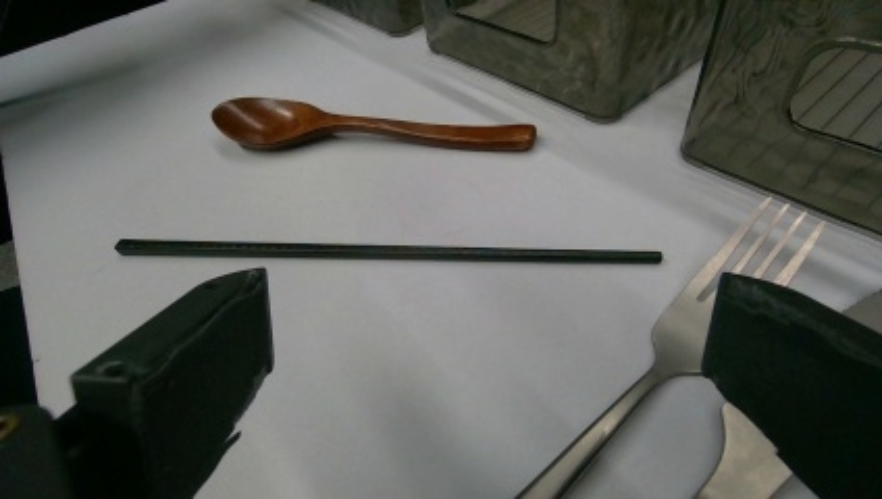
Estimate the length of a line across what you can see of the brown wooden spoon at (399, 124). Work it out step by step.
True size ≈ 17.4 cm
Edge pixels: (215, 123), (533, 126)
Size in the image = sqrt((533 - 215)^2 + (126 - 123)^2) = 318 px
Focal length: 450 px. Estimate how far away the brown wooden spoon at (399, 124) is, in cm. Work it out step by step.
Distance = focal length * true size / size in the image = 450 * 17.4 / 318 = 24.6 cm
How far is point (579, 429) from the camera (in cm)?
13.1
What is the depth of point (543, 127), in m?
0.229
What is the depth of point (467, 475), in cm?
12.7
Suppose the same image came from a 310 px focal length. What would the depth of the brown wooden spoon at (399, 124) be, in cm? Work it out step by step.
Distance = focal length * true size / size in the image = 310 * 17.4 / 318 = 17.0 cm
